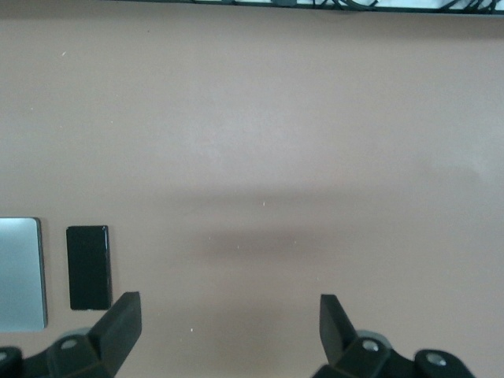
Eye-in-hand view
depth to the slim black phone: 54.9 centimetres
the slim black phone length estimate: 15.5 centimetres
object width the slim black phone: 7.5 centimetres
